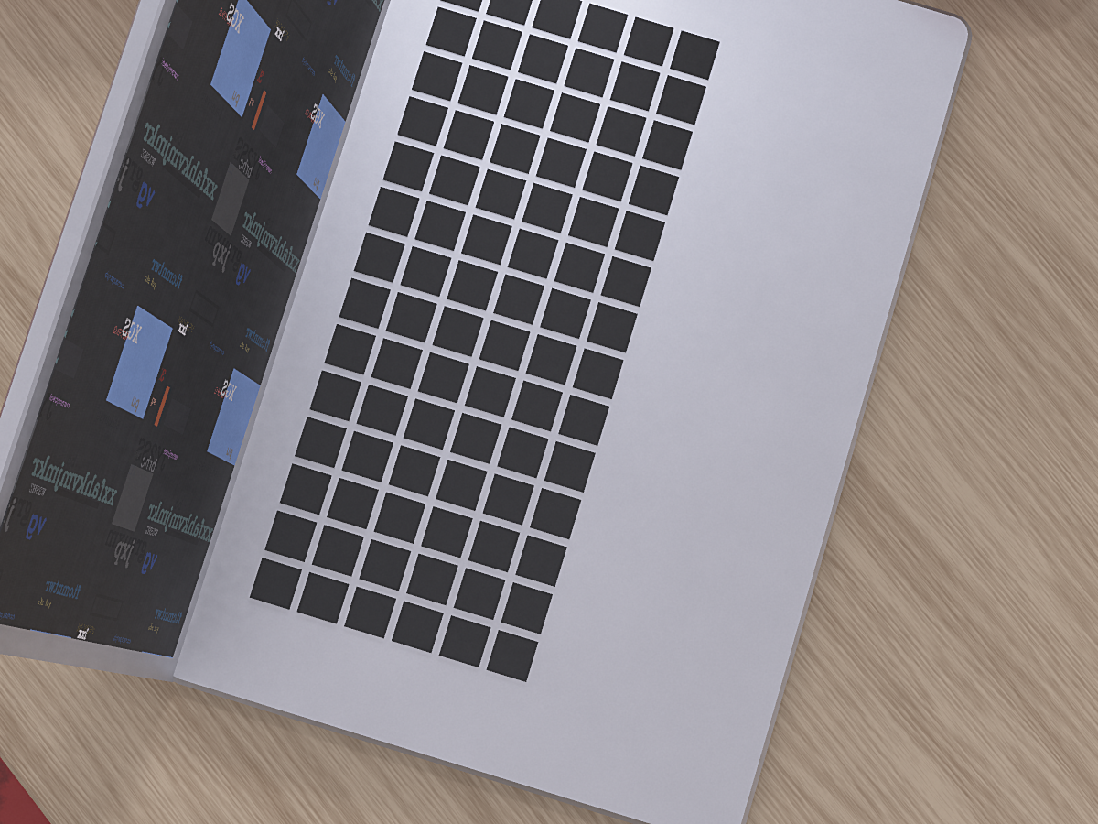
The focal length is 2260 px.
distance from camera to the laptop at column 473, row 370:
35 inches.
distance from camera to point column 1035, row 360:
35 inches.
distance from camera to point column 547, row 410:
34 inches.
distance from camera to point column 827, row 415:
35 inches.
